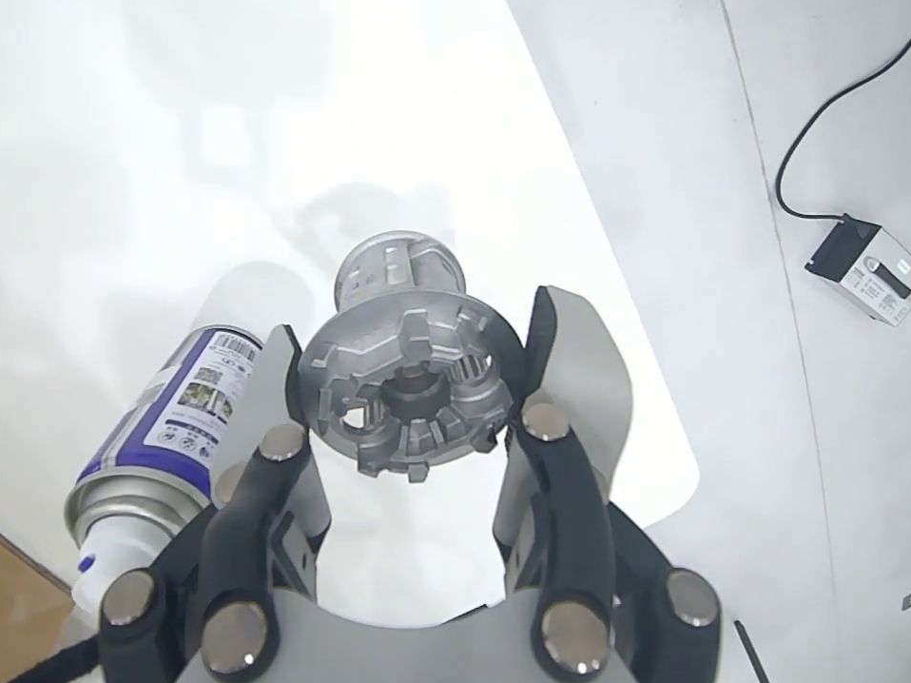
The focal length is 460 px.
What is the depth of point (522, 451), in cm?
8.2
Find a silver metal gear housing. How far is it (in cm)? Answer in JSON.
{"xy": [406, 391], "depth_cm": 11.0}
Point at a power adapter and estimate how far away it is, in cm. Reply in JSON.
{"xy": [872, 274], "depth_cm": 89.1}
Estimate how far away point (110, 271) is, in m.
0.19
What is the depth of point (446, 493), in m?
0.26
